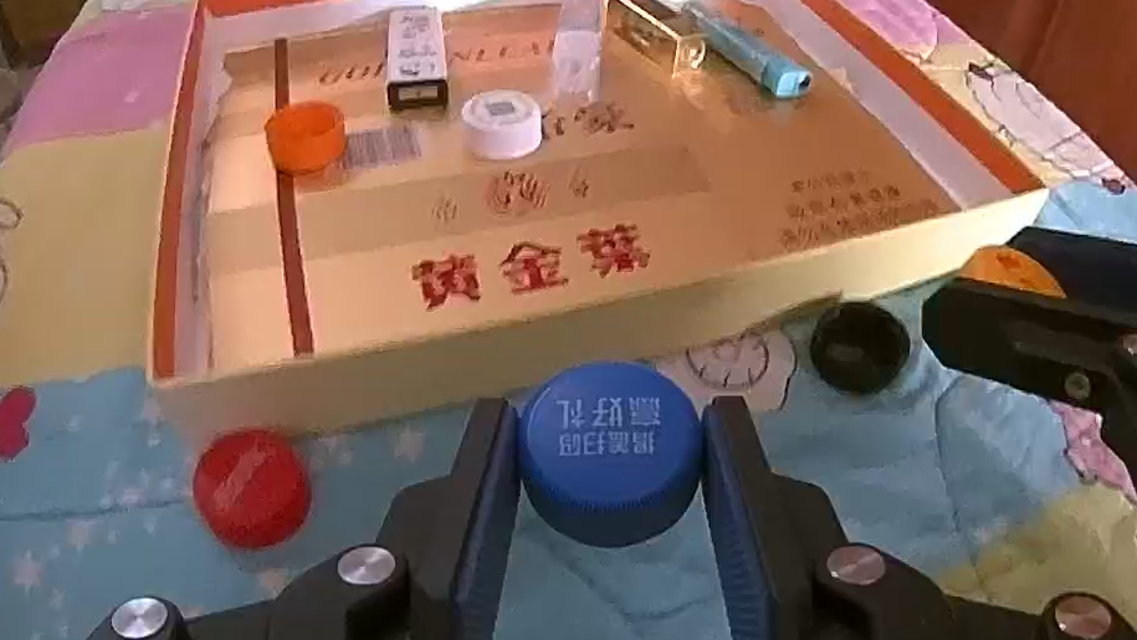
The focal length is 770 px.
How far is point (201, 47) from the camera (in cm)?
29.6
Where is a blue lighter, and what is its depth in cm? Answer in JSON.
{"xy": [752, 64], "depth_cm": 33.6}
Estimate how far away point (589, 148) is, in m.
0.284
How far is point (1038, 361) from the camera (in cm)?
11.9
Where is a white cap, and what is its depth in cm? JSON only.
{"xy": [500, 124], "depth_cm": 26.5}
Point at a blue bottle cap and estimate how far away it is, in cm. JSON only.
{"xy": [608, 449], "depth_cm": 11.1}
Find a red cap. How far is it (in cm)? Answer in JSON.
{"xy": [252, 489], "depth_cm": 16.1}
